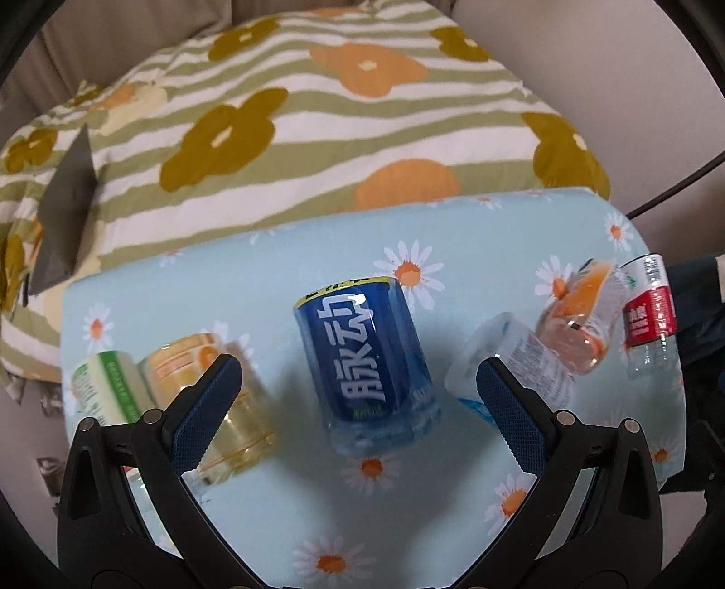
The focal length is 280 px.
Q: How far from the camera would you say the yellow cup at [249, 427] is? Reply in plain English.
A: The distance from the camera to the yellow cup at [249, 427] is 12.8 cm.
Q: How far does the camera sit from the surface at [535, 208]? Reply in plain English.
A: The surface at [535, 208] appears at a camera distance of 23.5 cm.
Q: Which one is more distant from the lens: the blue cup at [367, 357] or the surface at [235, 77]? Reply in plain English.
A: Measured from the camera, the farther of the blue cup at [367, 357] and the surface at [235, 77] is the surface at [235, 77].
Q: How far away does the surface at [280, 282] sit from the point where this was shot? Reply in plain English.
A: In camera coordinates, the surface at [280, 282] has a depth of 19.6 cm.
